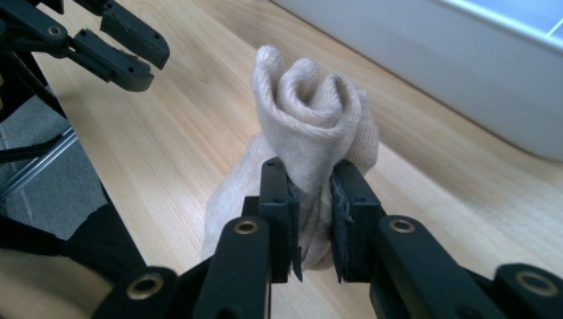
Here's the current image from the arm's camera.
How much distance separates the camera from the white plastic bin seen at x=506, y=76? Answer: about 12.9 centimetres
